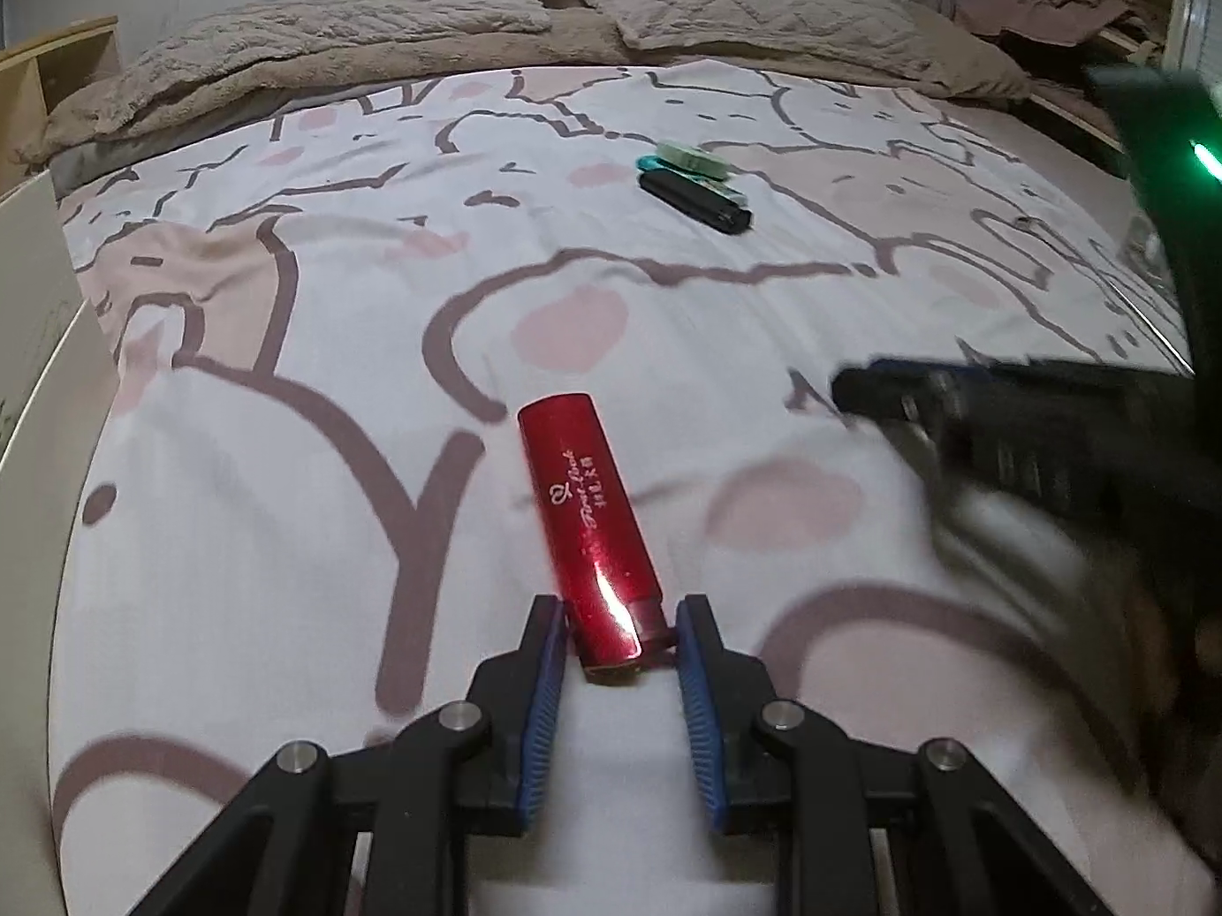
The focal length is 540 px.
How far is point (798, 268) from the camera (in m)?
0.231
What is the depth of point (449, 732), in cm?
7.3
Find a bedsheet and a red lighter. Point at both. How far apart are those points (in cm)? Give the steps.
Bedsheet: pixel (334, 299), depth ~ 20.6 cm
Red lighter: pixel (609, 582), depth ~ 11.9 cm
Difference in the image plane ~ 15.8 cm
Depth difference = 20.6 - 11.9 = 8.7 cm
Distance = sqrt(difference in the image plane**2 + depth difference**2) = sqrt(15.8**2 + 8.7**2) = 18.0 cm
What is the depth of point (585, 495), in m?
0.133
